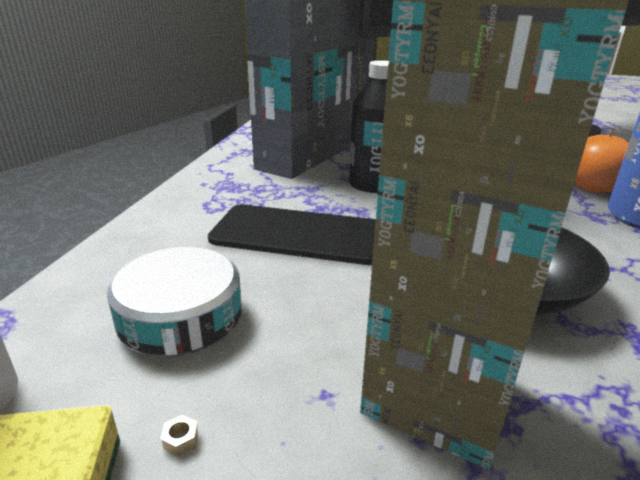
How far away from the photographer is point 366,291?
1.197ft

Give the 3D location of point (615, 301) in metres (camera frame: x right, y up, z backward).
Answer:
(0.222, -0.046, -0.358)

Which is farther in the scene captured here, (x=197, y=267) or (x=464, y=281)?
(x=197, y=267)

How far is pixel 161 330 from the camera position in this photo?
284 millimetres

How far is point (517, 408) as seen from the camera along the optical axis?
26.8cm

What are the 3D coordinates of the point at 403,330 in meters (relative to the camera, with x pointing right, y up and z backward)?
(0.039, -0.042, -0.223)

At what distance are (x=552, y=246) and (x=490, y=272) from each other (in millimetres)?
26

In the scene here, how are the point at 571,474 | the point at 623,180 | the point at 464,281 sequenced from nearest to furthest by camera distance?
the point at 464,281, the point at 571,474, the point at 623,180

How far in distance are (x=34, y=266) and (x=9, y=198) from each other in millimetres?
737

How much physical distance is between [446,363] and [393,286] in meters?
0.04

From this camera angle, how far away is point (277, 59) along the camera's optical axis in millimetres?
503

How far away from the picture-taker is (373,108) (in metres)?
0.49

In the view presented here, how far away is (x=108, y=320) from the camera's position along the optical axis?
0.33 m

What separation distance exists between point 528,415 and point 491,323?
10.1 centimetres

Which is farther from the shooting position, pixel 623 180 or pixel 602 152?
pixel 602 152

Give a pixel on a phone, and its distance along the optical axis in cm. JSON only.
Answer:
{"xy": [296, 233], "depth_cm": 42.7}

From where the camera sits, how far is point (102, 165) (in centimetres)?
269.0

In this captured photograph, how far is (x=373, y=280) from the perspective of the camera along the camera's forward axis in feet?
0.72
